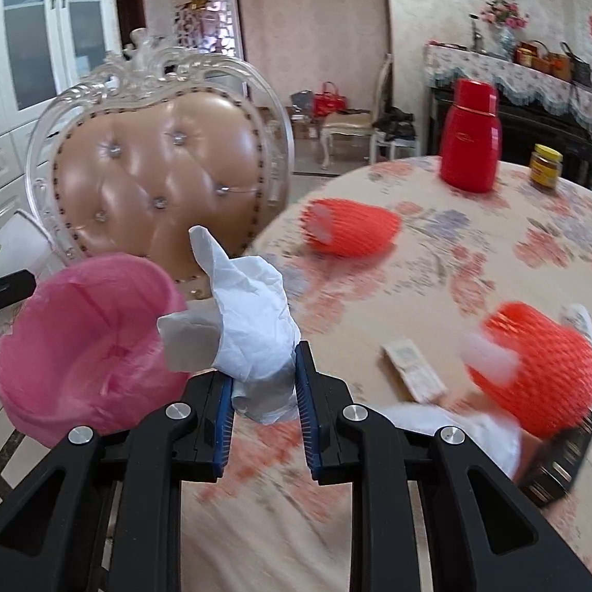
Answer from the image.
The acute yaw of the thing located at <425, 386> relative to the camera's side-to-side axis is 70 deg.
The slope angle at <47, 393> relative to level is 86 deg.
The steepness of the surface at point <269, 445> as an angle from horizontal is 0 deg.
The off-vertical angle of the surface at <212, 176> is 13 deg.
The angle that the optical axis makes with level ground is 42 deg.
